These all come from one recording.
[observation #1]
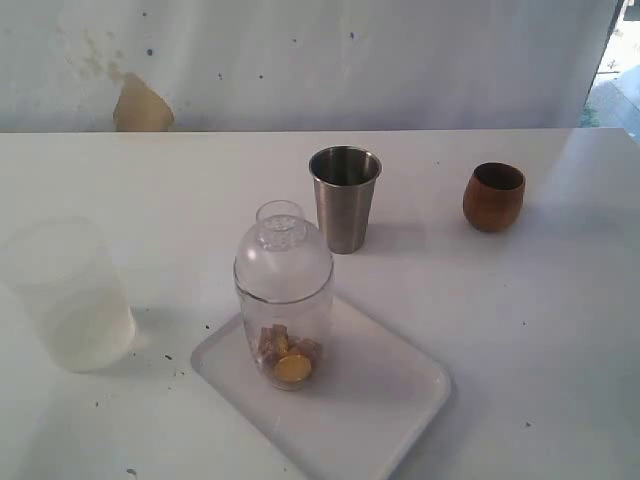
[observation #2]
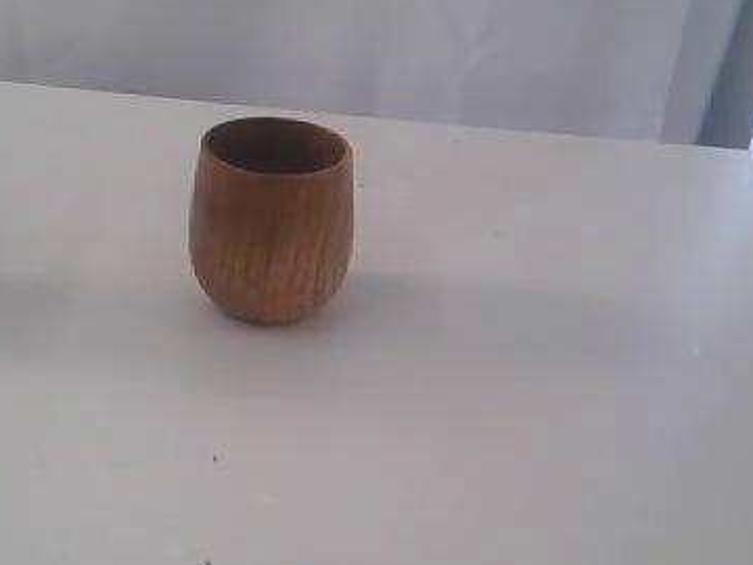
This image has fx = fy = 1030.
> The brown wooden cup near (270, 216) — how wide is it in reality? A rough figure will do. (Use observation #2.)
7 cm
